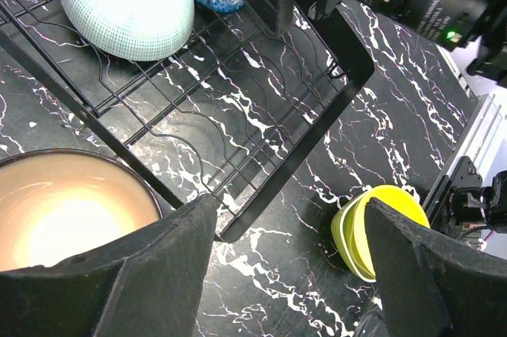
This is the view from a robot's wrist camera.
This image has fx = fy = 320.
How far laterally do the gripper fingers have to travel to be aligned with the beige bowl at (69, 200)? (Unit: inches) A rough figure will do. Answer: left: 6
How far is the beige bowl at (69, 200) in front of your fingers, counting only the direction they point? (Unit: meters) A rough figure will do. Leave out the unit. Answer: 0.04
